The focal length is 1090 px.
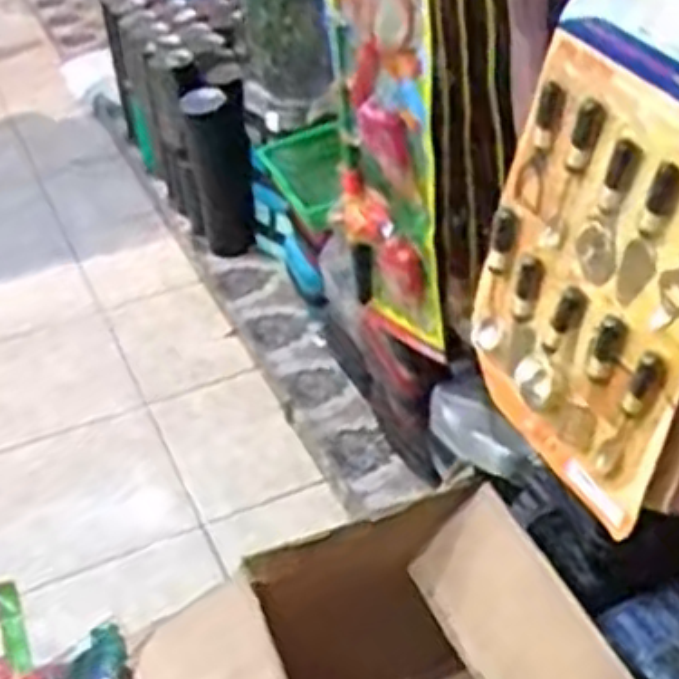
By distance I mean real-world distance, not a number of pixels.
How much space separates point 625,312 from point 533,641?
0.41 meters

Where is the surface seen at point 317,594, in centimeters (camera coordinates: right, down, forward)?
(-2.3, 27.7, 118.4)

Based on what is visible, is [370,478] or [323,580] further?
[370,478]

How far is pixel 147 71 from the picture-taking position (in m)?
2.40

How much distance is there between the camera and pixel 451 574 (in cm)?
115.9

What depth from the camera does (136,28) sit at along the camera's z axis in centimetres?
249.8

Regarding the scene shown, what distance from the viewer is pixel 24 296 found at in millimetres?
2372

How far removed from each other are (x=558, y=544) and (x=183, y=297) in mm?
1380

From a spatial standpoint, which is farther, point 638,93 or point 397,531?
point 397,531

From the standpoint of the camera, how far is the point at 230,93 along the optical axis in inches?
88.24

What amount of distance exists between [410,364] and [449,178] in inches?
16.88

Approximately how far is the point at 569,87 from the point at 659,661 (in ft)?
2.01

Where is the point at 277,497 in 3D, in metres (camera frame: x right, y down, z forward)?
(-0.112, 0.289, 2.007)

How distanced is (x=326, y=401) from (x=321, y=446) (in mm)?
94

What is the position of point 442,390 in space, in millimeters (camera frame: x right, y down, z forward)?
(151, 74, 1589)

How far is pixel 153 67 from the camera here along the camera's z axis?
237.3cm

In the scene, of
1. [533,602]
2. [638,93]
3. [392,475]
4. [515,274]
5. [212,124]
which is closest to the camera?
[638,93]

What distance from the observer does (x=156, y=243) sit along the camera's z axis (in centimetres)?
262.2

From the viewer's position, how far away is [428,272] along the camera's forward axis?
4.444 ft

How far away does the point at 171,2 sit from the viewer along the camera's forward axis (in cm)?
240.2

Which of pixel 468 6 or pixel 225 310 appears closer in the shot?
pixel 468 6

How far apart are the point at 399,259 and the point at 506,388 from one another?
1.321 feet

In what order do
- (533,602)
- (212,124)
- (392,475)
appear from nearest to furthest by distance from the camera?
(533,602) < (392,475) < (212,124)
